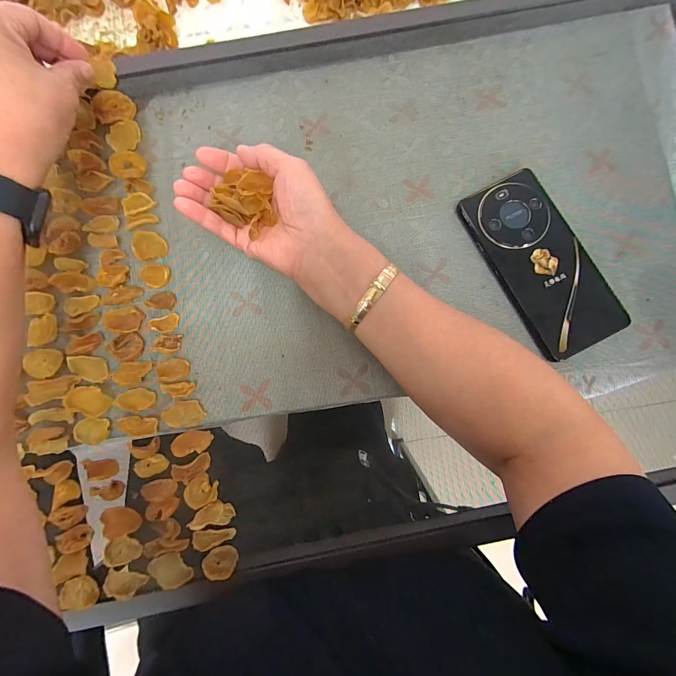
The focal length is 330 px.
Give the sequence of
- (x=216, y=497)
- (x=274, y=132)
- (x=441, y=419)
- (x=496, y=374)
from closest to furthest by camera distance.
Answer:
(x=496, y=374), (x=441, y=419), (x=216, y=497), (x=274, y=132)

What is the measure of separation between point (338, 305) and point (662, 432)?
40.0cm

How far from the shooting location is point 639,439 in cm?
39.8

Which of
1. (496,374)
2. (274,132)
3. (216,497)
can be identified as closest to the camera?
(496,374)

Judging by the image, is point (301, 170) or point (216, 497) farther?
point (216, 497)

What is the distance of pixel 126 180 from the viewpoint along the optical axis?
0.997 ft

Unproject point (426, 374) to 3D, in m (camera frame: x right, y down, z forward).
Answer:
(0.064, 0.026, 0.237)

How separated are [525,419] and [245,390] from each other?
220 mm

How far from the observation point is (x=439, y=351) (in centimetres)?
23.0

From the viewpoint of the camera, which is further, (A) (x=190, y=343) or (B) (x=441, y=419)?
(A) (x=190, y=343)

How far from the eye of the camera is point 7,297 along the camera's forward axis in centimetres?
21.4

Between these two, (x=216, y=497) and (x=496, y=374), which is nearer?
(x=496, y=374)

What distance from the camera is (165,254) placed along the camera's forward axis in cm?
30.7

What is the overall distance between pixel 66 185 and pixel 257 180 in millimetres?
189

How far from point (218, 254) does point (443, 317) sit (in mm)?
211

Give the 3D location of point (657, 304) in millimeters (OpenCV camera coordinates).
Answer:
(274, -29, 277)

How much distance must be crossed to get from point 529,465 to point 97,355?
1.181ft

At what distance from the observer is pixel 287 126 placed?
1.053ft

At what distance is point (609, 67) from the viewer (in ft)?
1.020

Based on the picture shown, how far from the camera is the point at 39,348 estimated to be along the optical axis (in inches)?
11.76

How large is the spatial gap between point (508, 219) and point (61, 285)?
404mm

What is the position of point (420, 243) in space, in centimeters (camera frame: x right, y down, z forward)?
(7.6, -8.8, 30.2)

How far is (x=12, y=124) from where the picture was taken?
217 millimetres
